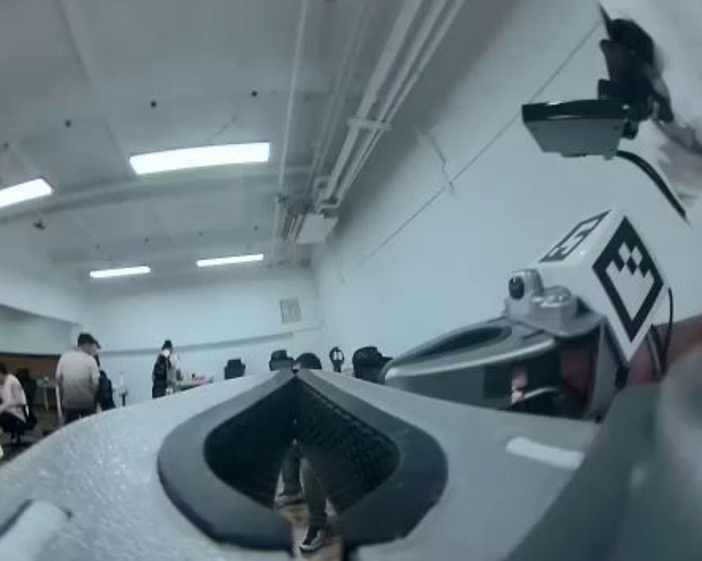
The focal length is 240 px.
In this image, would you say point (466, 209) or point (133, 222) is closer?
point (466, 209)

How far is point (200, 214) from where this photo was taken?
3292mm

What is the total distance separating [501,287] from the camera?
5.266 ft

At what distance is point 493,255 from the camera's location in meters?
1.623

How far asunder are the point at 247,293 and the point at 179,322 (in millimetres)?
1660

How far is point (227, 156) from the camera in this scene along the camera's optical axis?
1.635 meters

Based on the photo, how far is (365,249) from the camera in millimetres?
3309

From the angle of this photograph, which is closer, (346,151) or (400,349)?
(346,151)

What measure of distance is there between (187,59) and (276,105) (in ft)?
3.424

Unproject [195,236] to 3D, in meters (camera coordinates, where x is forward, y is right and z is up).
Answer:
(3.798, -2.876, 0.785)

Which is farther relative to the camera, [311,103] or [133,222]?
[133,222]

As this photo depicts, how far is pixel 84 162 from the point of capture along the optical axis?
1552 millimetres

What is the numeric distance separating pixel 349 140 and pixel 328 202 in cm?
113.4

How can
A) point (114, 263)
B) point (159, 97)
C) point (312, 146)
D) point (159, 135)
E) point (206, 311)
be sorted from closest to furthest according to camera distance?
point (159, 97) → point (159, 135) → point (312, 146) → point (114, 263) → point (206, 311)

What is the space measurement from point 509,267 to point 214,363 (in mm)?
5301

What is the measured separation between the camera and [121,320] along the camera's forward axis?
370.2cm

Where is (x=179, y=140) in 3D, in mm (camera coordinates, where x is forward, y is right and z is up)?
(2015, -1922, 1626)

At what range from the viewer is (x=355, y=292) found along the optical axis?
12.482 ft

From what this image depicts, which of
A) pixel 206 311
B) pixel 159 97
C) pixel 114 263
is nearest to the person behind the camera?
pixel 159 97

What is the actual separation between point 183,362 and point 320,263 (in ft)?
12.224

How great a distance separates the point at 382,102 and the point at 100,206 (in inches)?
144.32

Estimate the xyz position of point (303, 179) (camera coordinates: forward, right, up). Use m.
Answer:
(3.222, -0.654, 1.462)

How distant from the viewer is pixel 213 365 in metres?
4.505
